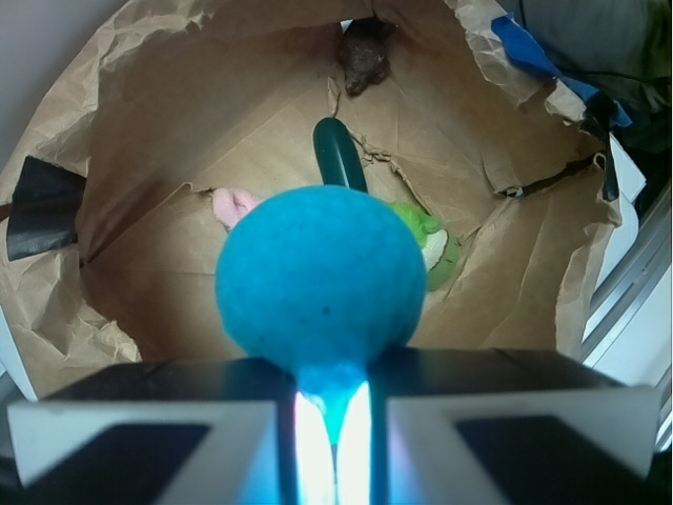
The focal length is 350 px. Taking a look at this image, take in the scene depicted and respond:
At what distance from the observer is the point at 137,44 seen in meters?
0.14

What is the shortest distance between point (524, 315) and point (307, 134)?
173mm

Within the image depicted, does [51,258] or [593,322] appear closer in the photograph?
[51,258]

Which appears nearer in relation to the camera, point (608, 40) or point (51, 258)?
point (51, 258)

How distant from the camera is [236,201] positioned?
0.646ft

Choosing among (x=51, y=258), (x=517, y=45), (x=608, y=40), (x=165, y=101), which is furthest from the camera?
(x=608, y=40)

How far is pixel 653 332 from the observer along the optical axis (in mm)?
237

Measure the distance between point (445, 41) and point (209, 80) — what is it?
14.8 centimetres

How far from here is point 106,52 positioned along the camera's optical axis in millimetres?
133

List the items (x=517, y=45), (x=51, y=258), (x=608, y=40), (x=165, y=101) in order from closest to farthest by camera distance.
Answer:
(x=51, y=258) < (x=517, y=45) < (x=165, y=101) < (x=608, y=40)

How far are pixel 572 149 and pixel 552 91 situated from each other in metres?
0.03

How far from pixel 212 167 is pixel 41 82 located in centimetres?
10.4

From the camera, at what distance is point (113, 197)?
0.21 metres

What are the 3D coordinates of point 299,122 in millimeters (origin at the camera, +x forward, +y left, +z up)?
(239, 15, 94)

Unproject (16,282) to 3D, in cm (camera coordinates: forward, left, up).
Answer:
(11.2, 10.5, -0.9)

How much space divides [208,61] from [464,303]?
0.22 meters

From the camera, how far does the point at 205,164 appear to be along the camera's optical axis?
0.763 feet

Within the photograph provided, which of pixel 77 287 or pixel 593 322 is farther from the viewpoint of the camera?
pixel 593 322

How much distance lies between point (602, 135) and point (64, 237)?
202 mm

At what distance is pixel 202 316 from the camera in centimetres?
21.9

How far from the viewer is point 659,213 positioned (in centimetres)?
25.2

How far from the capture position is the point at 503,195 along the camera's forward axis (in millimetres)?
230

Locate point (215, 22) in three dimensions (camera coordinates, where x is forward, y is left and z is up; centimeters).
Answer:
(16.8, 5.3, 11.9)
